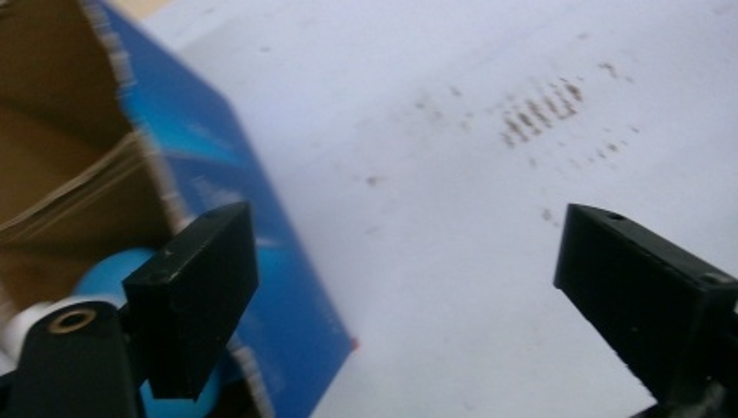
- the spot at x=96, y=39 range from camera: 8.7 in
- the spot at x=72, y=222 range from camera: 7.7 in
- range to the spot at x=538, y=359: 11.6 in
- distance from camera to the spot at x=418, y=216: 12.4 in
